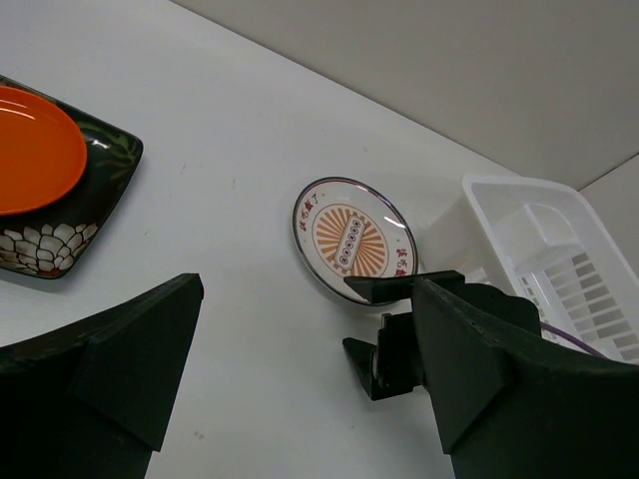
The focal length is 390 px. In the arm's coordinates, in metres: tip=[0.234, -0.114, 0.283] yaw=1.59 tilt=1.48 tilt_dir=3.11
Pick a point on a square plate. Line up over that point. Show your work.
Square plate: pixel (43, 241)
Spot straight below the gripper: (166, 407)
Gap right in the image ≈ -0.141 m
Gap up in the image ≈ 0.127 m
Image right, in the arm's axes = (cos(yaw), sin(yaw)) = (cos(1.59), sin(1.59)) = (-0.019, 1.000)
Image up, in the arm's axes = (-sin(yaw), cos(yaw)) = (-1.000, -0.019)
Move = gap right · image right + gap up · image up = -0.141 · (-0.019, 1.000) + 0.127 · (-1.000, -0.019) = (-0.124, -0.143) m
Target = tip + move = (0.234, -0.114) + (-0.124, -0.143) = (0.110, -0.257) m
Length of the move = √((-0.124)² + (-0.143)²) = 0.189 m
Lined up already (within 0.02 m)? 0.189 ≥ 0.02, so no
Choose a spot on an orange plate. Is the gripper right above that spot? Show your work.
Orange plate: pixel (43, 149)
Spot straight below the gripper: (166, 407)
Gap right in the image ≈ -0.174 m
Gap up in the image ≈ 0.223 m
Image right, in the arm's axes = (cos(yaw), sin(yaw)) = (cos(1.59), sin(1.59)) = (-0.019, 1.000)
Image up, in the arm's axes = (-sin(yaw), cos(yaw)) = (-1.000, -0.019)
Move = gap right · image right + gap up · image up = -0.174 · (-0.019, 1.000) + 0.223 · (-1.000, -0.019) = (-0.220, -0.178) m
Target = tip + move = (0.234, -0.114) + (-0.220, -0.178) = (0.014, -0.292) m
Length of the move = √((-0.220)² + (-0.178)²) = 0.283 m
Lined up (within 0.02 m)? 0.283 ≥ 0.02, so no
